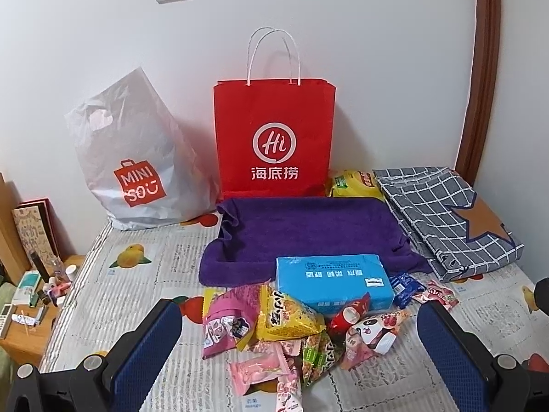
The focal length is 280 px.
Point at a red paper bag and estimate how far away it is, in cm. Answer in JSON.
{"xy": [273, 126], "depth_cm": 51.6}
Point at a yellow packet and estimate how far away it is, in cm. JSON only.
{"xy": [285, 317], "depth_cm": 30.4}
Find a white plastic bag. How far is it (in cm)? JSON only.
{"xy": [140, 166], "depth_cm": 45.4}
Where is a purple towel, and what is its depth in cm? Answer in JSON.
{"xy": [260, 230], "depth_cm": 54.9}
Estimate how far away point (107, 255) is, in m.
0.452
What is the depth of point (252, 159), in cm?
54.8
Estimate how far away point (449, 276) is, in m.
0.430
